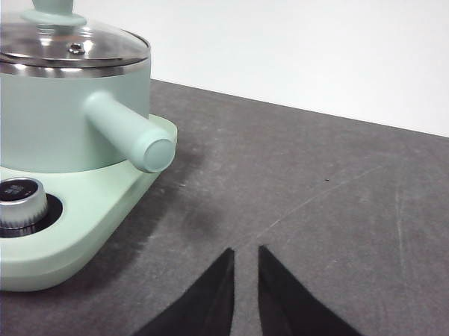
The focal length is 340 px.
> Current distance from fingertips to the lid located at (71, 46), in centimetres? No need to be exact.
Distance from the claw tips to the lid located at (71, 46) is estimated at 22 centimetres.
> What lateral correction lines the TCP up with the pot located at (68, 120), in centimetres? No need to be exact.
The lateral shift required before the jaws line up with the pot located at (68, 120) is 14 centimetres to the left.
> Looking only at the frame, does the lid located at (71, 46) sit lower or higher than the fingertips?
The lid located at (71, 46) is higher in the frame.
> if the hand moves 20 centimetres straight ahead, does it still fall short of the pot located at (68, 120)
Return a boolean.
False
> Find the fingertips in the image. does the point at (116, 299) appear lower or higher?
The point at (116, 299) is lower in the image.
